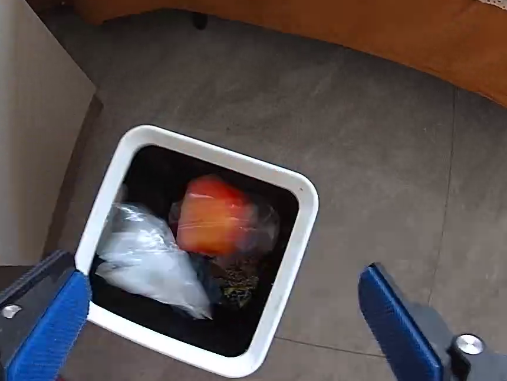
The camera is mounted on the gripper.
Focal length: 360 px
The white square trash bin is roughly 0.211 m across.
The white square trash bin sits 0.413 m from the camera.
